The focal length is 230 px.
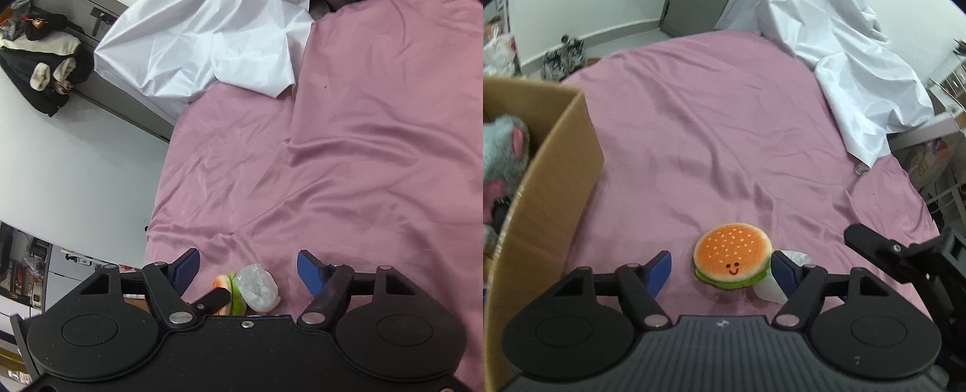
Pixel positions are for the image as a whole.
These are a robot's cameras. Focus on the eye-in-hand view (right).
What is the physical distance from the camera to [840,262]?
0.212m

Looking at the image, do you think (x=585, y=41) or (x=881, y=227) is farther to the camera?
(x=585, y=41)

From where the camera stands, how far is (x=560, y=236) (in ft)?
0.367

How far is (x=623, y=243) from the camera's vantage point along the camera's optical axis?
160mm

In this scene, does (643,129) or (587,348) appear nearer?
(587,348)

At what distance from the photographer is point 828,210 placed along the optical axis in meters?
0.238

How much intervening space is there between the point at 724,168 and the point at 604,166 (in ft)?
0.363

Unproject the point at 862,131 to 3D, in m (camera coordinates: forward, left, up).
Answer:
(0.335, -0.255, 0.126)

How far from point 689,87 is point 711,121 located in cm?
6.4

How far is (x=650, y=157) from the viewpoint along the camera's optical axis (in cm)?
19.4

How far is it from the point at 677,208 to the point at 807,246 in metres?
0.128

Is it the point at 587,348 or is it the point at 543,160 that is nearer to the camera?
the point at 587,348

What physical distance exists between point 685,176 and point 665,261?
9.0 cm

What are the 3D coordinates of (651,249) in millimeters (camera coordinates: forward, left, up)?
(164, 55, -38)

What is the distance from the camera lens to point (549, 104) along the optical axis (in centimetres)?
10.5

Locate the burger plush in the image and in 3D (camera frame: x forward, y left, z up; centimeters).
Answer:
(732, 255), at (15.0, -0.7, -3.7)

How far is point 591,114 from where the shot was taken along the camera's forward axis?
19.2 centimetres

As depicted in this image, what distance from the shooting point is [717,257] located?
152mm
